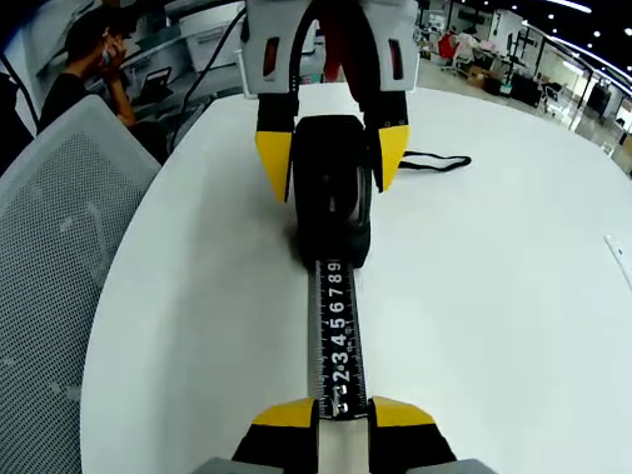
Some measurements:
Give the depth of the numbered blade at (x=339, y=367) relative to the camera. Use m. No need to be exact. 0.13 m
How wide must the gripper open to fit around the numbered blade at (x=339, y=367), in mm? 22 mm
